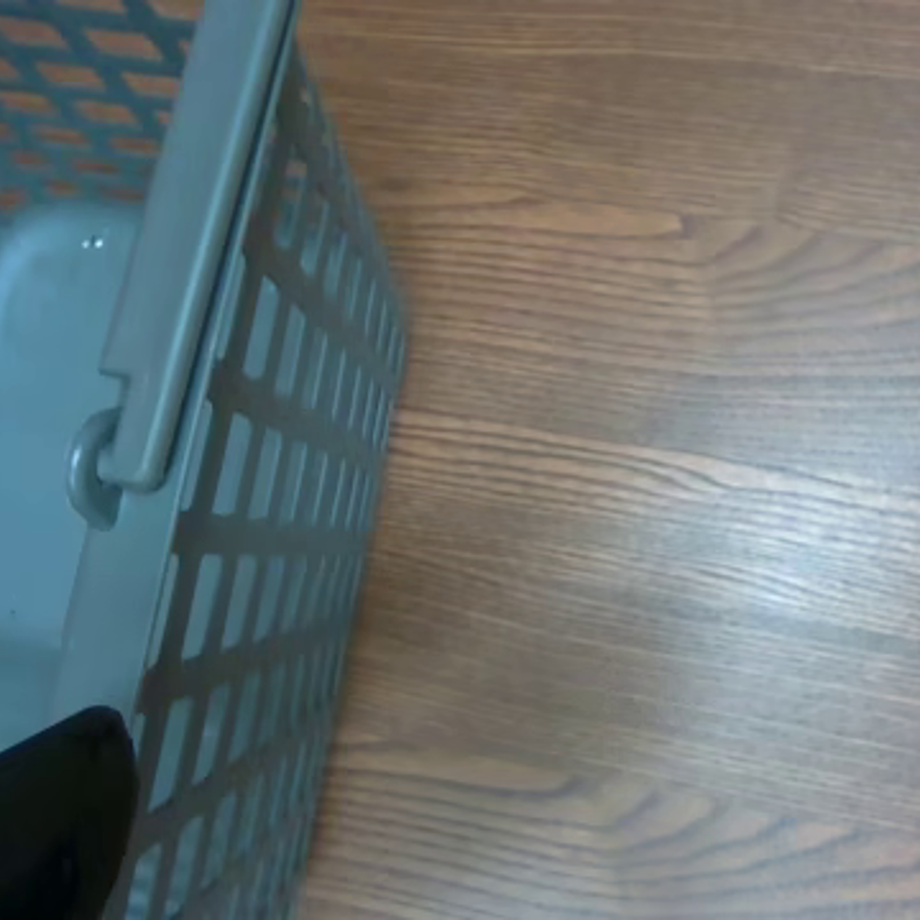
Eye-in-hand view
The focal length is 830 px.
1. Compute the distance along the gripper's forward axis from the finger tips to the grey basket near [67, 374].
13.5 in
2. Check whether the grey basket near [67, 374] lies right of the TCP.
No
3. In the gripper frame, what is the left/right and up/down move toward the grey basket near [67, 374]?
Left: 10.3 in / down: 3.1 in
